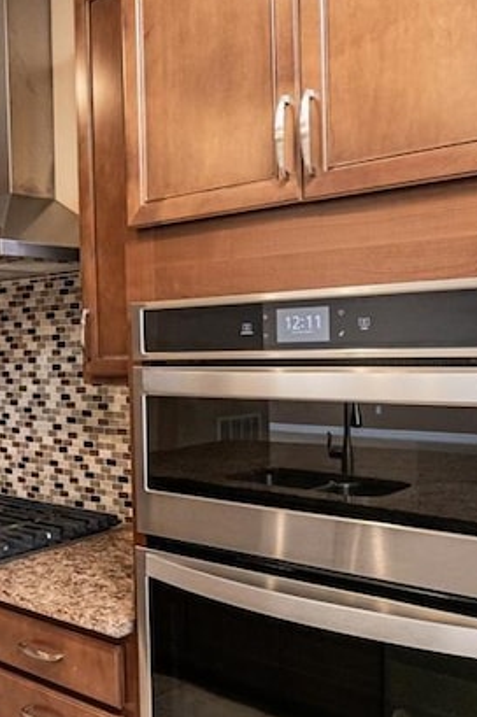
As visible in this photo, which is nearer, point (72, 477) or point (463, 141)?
point (463, 141)

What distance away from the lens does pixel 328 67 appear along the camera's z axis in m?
1.33

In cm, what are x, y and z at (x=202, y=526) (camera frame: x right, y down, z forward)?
(-7, 32, 152)

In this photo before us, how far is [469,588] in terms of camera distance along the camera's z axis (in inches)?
48.0

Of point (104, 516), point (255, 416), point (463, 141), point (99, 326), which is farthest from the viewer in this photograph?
point (104, 516)

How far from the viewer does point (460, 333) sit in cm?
122

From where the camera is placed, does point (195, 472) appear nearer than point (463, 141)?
No

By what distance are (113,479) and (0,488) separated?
595 millimetres

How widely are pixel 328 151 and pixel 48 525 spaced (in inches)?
59.8

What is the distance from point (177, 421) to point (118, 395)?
1018 millimetres

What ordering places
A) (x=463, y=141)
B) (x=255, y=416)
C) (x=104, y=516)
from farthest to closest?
(x=104, y=516)
(x=255, y=416)
(x=463, y=141)

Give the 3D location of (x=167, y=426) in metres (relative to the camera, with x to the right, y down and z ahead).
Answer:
(-0.14, 0.14, 1.57)

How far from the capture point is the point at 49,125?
266 cm

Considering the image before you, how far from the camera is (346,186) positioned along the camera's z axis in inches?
51.7

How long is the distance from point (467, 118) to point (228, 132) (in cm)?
44

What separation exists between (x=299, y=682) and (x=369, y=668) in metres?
0.15

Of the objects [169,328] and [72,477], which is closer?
[169,328]

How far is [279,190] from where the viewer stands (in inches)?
54.6

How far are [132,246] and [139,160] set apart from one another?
0.17 metres

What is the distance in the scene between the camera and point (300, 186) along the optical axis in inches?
53.6

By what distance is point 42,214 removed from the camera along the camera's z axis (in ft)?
7.91

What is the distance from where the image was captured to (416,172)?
49.0 inches

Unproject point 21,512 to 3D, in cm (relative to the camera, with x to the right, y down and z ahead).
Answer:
(-72, 51, 257)
